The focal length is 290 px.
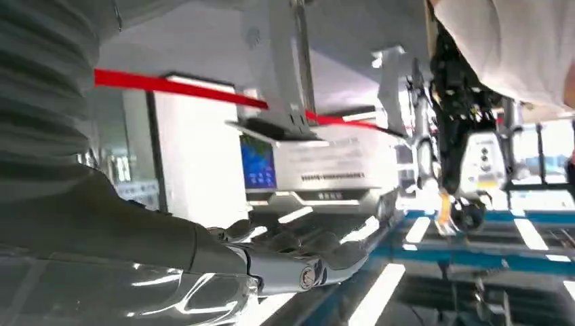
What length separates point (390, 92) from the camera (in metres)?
3.306

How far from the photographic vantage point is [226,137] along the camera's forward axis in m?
3.817

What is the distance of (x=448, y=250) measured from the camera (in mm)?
3967

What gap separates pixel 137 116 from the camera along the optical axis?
3.454m

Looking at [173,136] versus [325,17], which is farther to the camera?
[173,136]

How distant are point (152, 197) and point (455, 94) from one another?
3.176m

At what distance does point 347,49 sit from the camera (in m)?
3.176

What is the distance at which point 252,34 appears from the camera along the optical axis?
1379 millimetres

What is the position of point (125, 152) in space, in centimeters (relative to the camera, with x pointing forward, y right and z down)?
(344.8, -192.2, -15.3)

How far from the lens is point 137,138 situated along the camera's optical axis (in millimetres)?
3472

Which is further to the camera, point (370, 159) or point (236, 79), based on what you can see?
point (370, 159)

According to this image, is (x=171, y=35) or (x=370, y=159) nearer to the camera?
(x=171, y=35)

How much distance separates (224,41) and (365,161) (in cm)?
517.9

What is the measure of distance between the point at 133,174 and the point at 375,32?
10.188ft

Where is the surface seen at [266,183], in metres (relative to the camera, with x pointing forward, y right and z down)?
(8.383, -0.596, 0.501)

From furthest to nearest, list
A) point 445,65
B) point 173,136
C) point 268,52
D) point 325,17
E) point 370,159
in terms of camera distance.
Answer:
point 370,159
point 173,136
point 325,17
point 445,65
point 268,52

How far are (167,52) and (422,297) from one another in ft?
11.545

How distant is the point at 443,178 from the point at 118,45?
2627 mm

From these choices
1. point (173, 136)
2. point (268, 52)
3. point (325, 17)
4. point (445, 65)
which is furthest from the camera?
point (173, 136)

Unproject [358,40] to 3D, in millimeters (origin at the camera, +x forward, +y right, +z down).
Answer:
(2959, 715, -1265)

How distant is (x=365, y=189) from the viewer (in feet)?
23.199

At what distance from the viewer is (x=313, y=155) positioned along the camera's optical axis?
766.1 cm

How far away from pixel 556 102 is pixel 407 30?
258.9 cm
